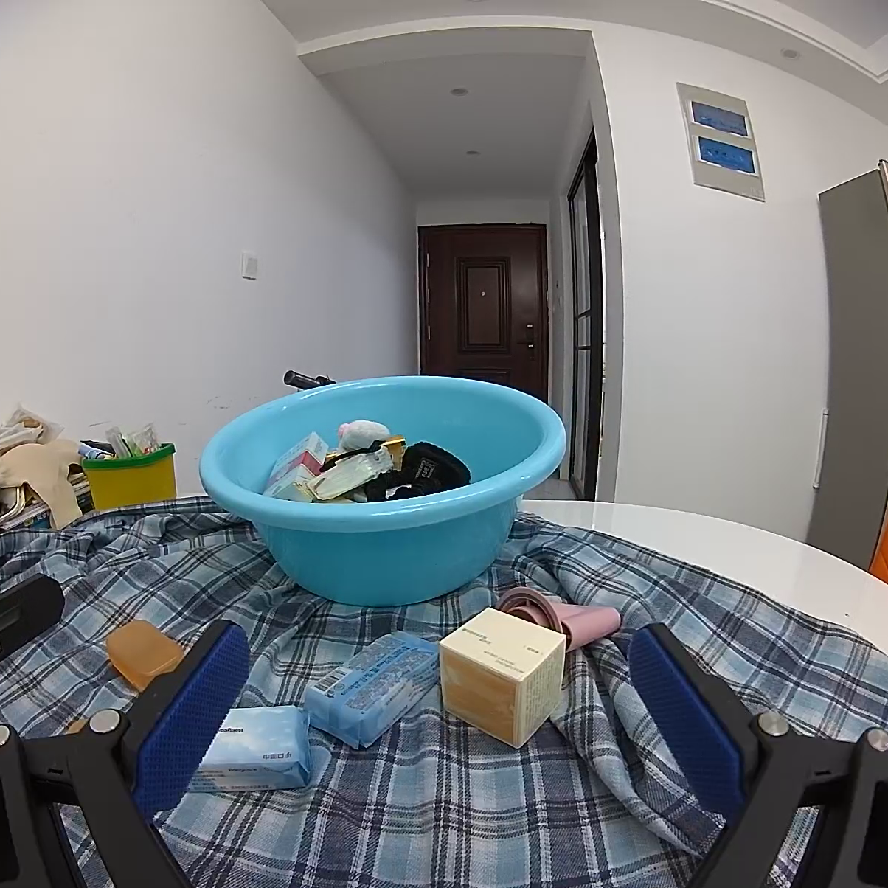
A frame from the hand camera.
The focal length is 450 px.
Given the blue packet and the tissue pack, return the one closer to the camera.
The tissue pack.

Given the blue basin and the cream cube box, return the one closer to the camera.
The cream cube box.

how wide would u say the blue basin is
~214 mm.

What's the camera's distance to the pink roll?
~252 mm.

